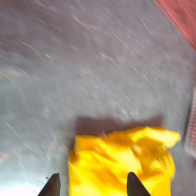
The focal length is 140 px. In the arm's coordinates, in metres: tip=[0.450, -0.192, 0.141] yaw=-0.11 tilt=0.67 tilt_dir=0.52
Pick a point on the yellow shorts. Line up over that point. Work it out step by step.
Yellow shorts: pixel (119, 171)
Spot straight below the gripper: (43, 132)
Offset right in the picture ≈ 0.102 m
Offset up in the picture ≈ -0.064 m
Picture right, in the arm's axes = (cos(yaw), sin(yaw)) = (cos(-0.11), sin(-0.11)) = (0.994, -0.110)
Picture up, in the arm's axes = (-sin(yaw), cos(yaw)) = (0.110, 0.994)
Move = offset right × picture right + offset up × picture up = 0.102 × (0.994, -0.110) + (-0.064) × (0.110, 0.994) = (0.094, -0.075) m
Target = tip + move = (0.450, -0.192) + (0.094, -0.075) = (0.544, -0.267) m
Length of the move = √(0.094² + (-0.075)²) = 0.120 m
Lined up to begin with (within 0.02 m)? 0.120 ≥ 0.02, so no
